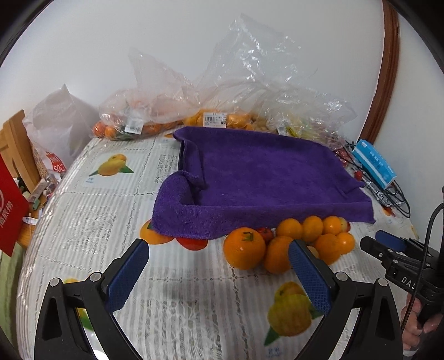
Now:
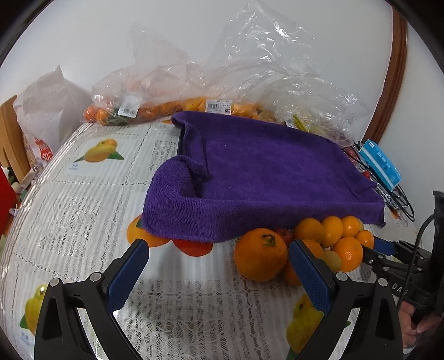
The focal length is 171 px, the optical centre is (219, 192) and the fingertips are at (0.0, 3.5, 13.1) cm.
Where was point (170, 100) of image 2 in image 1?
[170, 118]
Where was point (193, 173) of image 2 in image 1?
[191, 184]
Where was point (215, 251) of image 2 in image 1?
[209, 245]
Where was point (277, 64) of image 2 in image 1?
[261, 82]
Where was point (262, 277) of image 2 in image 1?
[244, 266]
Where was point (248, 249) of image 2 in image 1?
[232, 243]
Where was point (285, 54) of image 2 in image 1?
[269, 72]
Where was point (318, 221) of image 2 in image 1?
[298, 221]
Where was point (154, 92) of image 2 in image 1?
[156, 111]
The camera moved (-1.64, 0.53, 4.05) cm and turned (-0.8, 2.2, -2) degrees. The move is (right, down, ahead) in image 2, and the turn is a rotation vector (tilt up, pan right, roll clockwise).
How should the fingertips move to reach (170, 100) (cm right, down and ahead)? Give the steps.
Match in image 1: (170, 118)
Lens distortion: too large to triangulate
Estimated depth: about 24.1 cm
Right of the camera: about -8.0 cm
Down from the camera: about -15.1 cm
From the fingertips = (right, down, depth) - fingertips = (-8.0, -15.1, 24.1) - (0.0, 3.5, 13.1) = (-8.0, -18.6, 11.0) cm
Between the fingers? no
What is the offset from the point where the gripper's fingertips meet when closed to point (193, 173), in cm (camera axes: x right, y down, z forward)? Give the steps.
Match in image 1: (191, 184)
Lens distortion: small
With the camera's turn undone = (191, 184) rotated by (0.8, -2.2, 2) degrees = (185, 180)
Shift in x = 185 - 193 = -8 px, too small to triangulate
Estimated depth: about 17.9 cm
Right of the camera = (x - centre x) * depth / focal length = (193 - 219) * 17.9 / 171 = -2.7 cm
Down from the camera = (y - centre y) * depth / focal length = (173 - 192) * 17.9 / 171 = -2.0 cm
From the fingertips = (right, down, depth) - fingertips = (-2.7, -2.0, 17.9) - (0.0, 3.5, 13.1) = (-2.7, -5.5, 4.8) cm
Between the fingers? no
